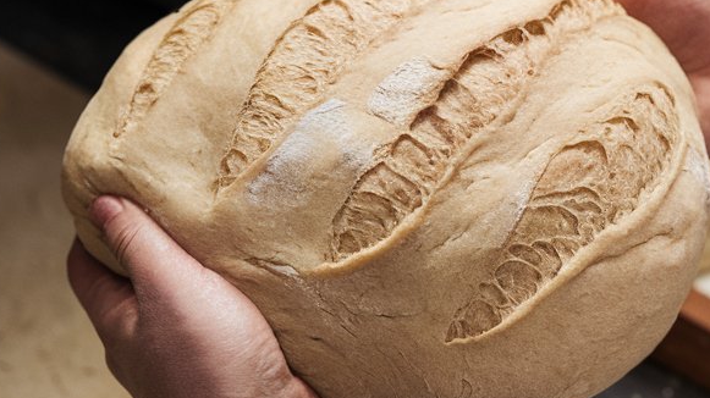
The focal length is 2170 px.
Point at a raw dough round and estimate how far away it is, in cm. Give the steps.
Pixel: (414, 171)
Opposite edges: (104, 86), (699, 250)
Apparent size = √((699 − 104)² + (250 − 86)²) = 617 px
True size ≈ 27.3 cm
Distance from the camera = focal length × true size ÷ apparent size = 2170 × 27.3 ÷ 617 = 96.0 cm
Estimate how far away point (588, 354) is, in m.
0.965
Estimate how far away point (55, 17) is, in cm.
137.5
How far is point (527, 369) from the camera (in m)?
0.958
